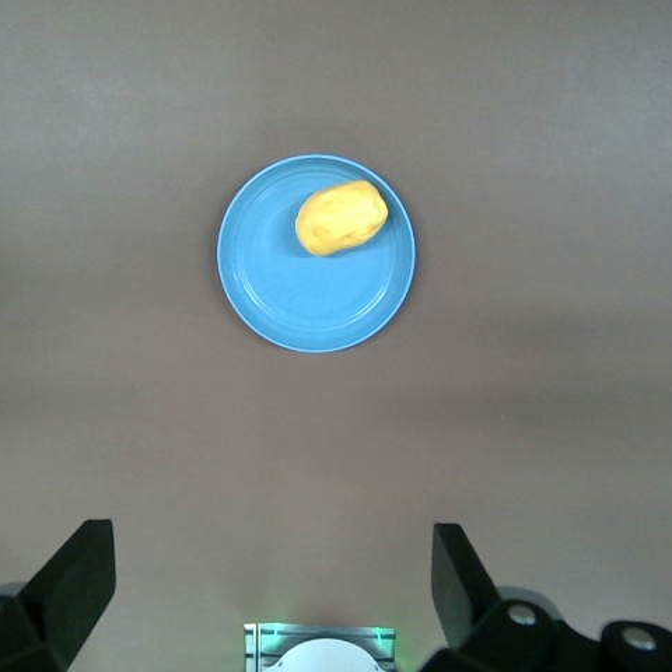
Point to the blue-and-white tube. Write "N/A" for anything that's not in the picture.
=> N/A
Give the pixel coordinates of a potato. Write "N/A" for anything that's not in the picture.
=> (342,219)
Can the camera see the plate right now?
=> yes
